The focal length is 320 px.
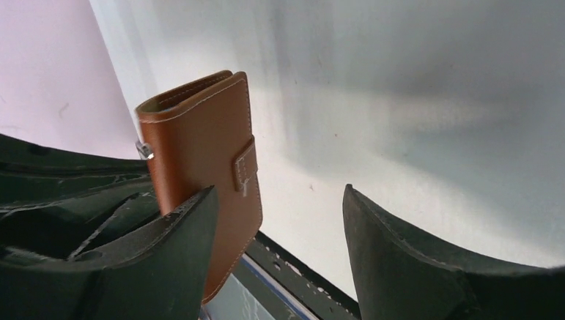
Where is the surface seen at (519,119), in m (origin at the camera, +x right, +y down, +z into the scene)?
(0.082, -0.014, 0.108)

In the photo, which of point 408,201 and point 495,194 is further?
point 408,201

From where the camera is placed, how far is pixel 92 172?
15.8cm

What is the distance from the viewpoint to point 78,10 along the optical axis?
63.2 cm

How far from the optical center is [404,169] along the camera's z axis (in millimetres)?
156

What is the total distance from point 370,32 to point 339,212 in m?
0.117

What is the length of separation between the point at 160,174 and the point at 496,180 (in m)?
0.133

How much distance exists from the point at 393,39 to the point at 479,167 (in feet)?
0.210

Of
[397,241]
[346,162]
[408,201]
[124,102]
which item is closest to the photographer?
[397,241]

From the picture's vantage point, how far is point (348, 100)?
16.9 cm

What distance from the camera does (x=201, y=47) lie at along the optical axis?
0.289m

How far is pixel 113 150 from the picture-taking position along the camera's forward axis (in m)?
0.740

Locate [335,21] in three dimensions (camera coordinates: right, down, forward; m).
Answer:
(0.026, -0.069, 0.157)

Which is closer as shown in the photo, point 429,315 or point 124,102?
point 429,315

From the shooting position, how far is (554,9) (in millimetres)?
91

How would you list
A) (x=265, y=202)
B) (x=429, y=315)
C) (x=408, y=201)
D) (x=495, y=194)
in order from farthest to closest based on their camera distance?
(x=265, y=202)
(x=408, y=201)
(x=495, y=194)
(x=429, y=315)

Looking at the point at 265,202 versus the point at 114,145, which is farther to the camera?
the point at 114,145

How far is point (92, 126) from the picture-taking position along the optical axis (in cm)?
70.1

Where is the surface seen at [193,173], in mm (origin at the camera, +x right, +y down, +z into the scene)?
(-38, 6, 134)

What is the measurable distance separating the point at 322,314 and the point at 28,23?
722 millimetres

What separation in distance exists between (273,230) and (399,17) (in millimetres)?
228

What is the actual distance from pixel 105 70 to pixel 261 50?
24.22 inches

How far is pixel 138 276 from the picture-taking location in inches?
2.66
